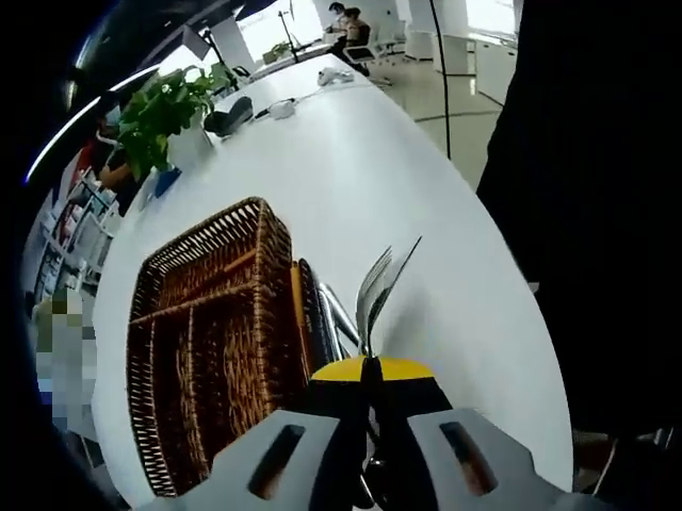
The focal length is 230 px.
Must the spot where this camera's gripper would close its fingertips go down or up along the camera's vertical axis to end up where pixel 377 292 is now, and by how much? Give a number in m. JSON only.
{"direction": "up", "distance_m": 0.026}

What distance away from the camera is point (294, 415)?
5.9 cm

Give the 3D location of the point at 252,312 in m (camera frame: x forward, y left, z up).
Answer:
(0.182, 0.099, -0.046)

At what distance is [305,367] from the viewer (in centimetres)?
15.3

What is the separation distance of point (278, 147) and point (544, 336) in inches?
17.67

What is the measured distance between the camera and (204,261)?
0.772 feet

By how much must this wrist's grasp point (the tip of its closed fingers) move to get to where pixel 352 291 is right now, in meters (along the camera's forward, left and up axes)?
(0.059, 0.005, 0.026)

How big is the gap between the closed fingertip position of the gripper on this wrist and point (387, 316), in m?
0.049

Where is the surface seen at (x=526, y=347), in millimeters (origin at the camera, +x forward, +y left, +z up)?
(128, -126, -66)

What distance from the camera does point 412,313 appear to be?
16.4cm

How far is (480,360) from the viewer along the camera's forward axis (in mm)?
135

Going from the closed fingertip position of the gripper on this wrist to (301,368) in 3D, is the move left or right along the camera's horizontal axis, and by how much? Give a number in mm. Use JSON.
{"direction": "left", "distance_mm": 44}

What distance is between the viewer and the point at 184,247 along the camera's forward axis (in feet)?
0.715

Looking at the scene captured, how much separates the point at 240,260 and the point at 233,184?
0.188 metres

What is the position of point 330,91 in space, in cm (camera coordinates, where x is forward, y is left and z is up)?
(46.6, 8.2, 45.4)

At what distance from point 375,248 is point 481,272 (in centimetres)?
9.4

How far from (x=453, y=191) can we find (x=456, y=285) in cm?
10.6

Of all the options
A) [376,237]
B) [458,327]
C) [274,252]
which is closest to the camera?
[458,327]

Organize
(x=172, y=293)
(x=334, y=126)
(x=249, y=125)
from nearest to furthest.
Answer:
1. (x=172, y=293)
2. (x=334, y=126)
3. (x=249, y=125)

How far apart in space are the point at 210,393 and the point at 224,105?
4.719 ft

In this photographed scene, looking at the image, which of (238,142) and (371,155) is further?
(238,142)

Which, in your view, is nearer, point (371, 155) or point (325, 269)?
point (325, 269)

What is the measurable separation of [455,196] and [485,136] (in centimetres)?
166.0

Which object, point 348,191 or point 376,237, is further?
point 348,191

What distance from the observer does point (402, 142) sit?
0.273 meters

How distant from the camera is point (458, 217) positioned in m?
0.196

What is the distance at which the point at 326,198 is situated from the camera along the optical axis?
0.243 meters
